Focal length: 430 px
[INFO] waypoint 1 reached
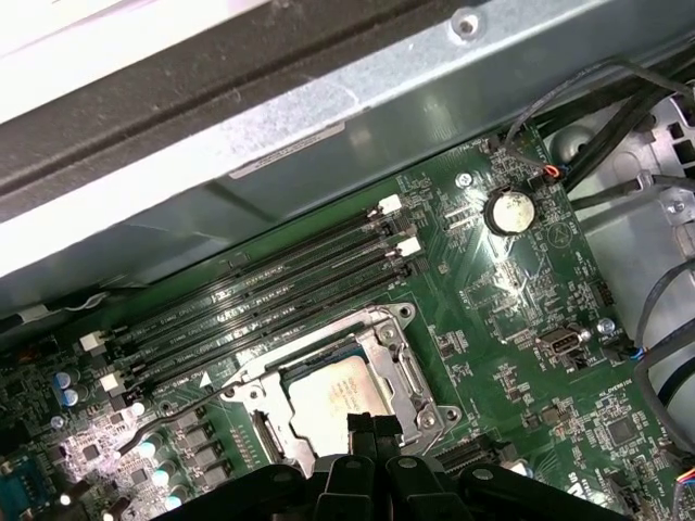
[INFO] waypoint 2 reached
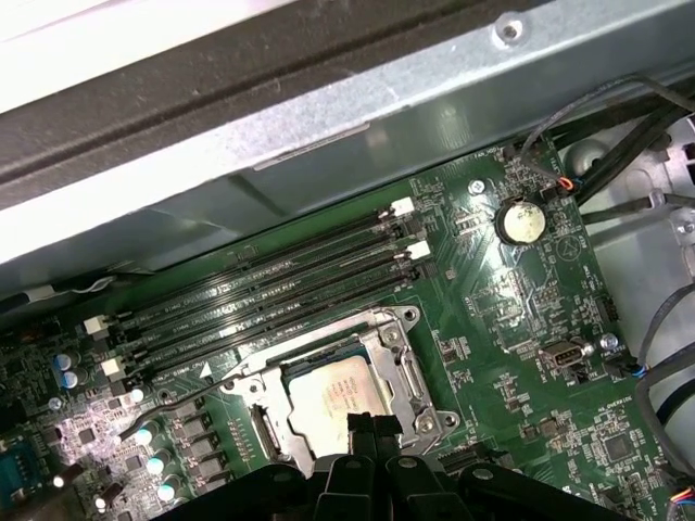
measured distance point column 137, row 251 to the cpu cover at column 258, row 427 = 3.9 inches
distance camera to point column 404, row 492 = 3.9 inches
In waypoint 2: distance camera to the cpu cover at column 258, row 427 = 8.0 inches
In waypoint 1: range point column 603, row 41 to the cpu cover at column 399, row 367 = 5.9 inches
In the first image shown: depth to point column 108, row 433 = 8.2 inches
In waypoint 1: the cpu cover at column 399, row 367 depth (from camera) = 8.0 inches
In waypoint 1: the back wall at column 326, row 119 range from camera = 2.4 inches
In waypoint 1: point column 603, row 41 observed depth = 5.4 inches
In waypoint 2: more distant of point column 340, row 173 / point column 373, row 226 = Point column 373, row 226
